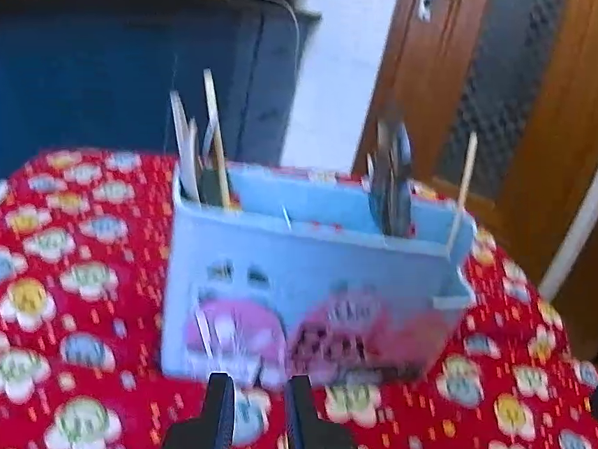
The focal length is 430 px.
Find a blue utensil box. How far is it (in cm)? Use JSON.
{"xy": [290, 284], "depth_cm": 21.5}
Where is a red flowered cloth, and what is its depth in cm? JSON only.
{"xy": [26, 378], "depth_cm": 21.9}
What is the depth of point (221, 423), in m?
0.101
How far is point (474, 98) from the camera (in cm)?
125.2
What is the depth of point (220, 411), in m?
0.103
